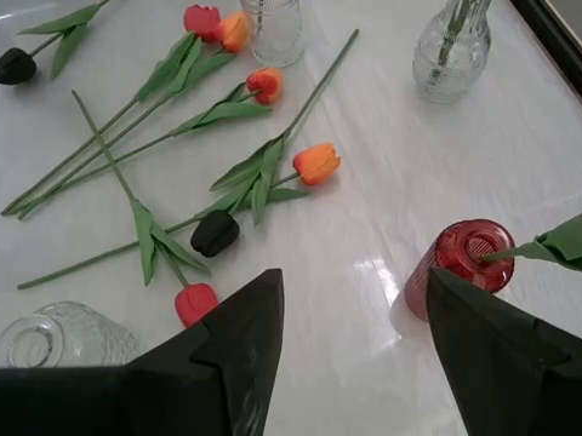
Camera-to-surface at (129, 61) range, in m? A rough figure will do. Number only. 0.50
Please tell me the depth of the surface at (76, 99) as seen from the camera. Answer in m. A rough figure will do. Number only. 0.48
For this image, determine the depth of the surface at (294, 155). Answer in m. A rough figure will do. Number only. 0.41
Tell me the distance between the camera and the surface at (576, 291). Answer in m. A rough figure will do. Number only. 0.33
What's the as-the-crow-flies distance from the surface at (129, 61) to the surface at (15, 353), in m? A rough figure will do. Number only. 0.37
Tell which is farther away: the surface at (226, 216) or the surface at (15, 353). surface at (226, 216)
Is distance camera to the surface at (559, 170) smaller than 0.9 m? Yes.
